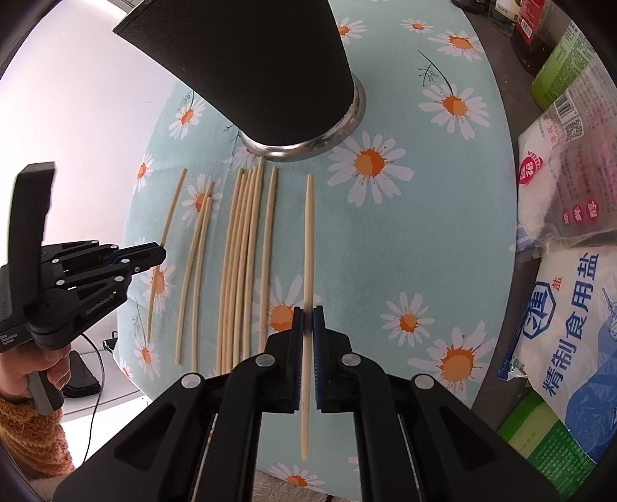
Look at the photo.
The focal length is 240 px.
Depth reading at the point at 253,255? Answer in a sentence. -> The point at 253,255 sits 7.4 inches from the camera.
I want to know how far the black holder located at 262,73 is from the camera. Answer in a sentence. -> The black holder located at 262,73 sits 3.7 inches from the camera.
I need the actual distance from the daisy tablecloth located at 424,239 to the black holder located at 262,73, not the on-screen one. Reply in plain English. -> Straight-line distance, the daisy tablecloth located at 424,239 to the black holder located at 262,73: 5.6 inches.
